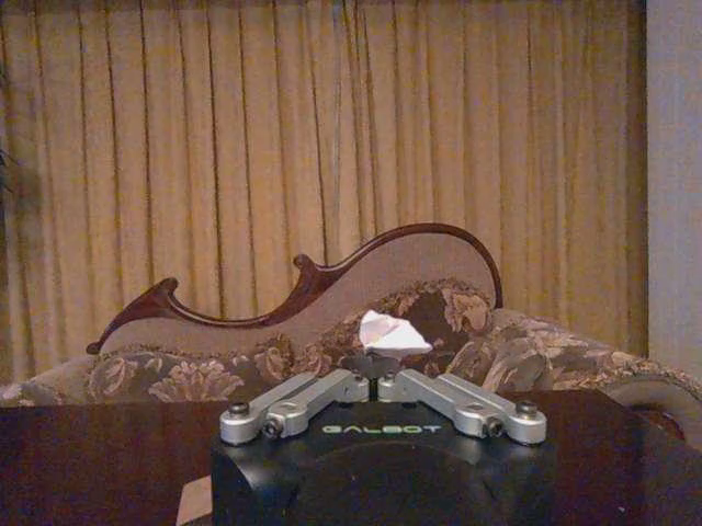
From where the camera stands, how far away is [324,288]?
1.778 metres

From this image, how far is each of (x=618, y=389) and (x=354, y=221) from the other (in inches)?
60.79

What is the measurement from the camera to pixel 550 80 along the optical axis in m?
2.252

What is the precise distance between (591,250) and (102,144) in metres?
2.674

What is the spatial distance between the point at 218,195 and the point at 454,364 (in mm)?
1583

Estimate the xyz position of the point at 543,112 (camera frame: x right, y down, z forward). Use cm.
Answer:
(104.7, -82.1, 226.3)

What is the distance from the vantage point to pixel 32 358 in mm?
2304

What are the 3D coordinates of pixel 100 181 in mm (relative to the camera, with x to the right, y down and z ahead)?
(-1305, -452, 2256)

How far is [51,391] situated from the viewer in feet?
4.515

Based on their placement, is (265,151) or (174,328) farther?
(265,151)

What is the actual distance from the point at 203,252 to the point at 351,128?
1.022 metres

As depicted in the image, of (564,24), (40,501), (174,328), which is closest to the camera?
(40,501)

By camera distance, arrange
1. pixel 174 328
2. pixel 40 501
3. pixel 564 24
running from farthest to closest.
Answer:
pixel 564 24
pixel 174 328
pixel 40 501

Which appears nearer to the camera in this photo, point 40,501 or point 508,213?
point 40,501

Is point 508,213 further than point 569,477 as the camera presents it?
Yes

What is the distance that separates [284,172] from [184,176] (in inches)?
20.71

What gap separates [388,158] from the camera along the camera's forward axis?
2.261m

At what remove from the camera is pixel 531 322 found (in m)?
1.433

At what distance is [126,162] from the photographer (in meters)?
2.250

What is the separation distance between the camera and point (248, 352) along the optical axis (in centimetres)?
156.5

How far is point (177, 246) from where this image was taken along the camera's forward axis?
2.278m

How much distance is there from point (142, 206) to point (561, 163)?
2232 mm

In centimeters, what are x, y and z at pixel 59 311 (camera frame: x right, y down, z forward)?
(-154.3, 24.4, 228.6)
